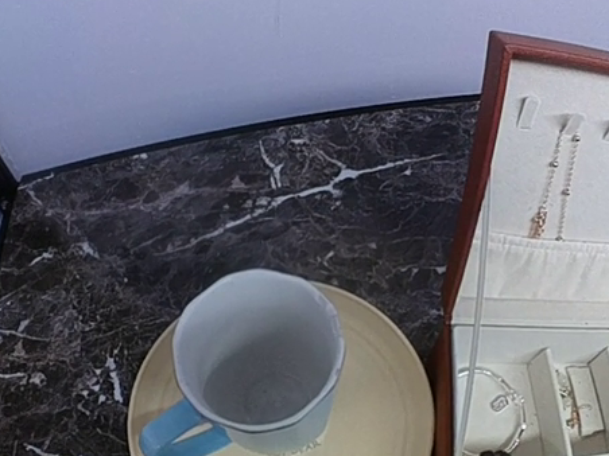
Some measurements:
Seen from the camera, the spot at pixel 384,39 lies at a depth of 45.8 centimetres.
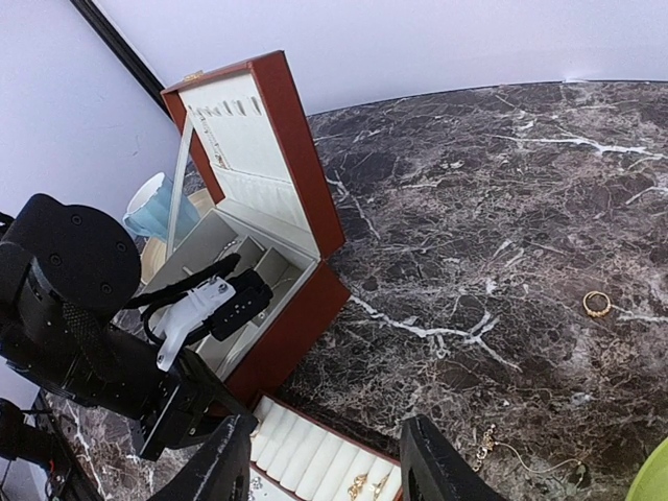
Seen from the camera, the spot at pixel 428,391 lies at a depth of 25.2 centimetres.
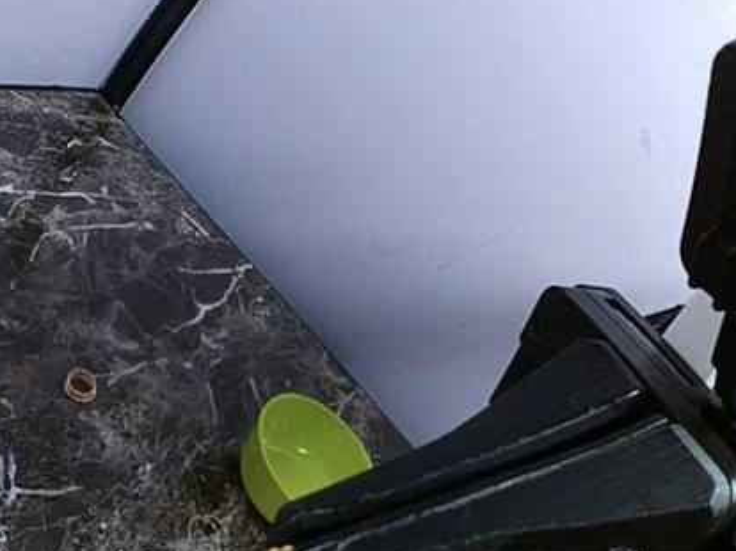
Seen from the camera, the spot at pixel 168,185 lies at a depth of 64.1 centimetres.
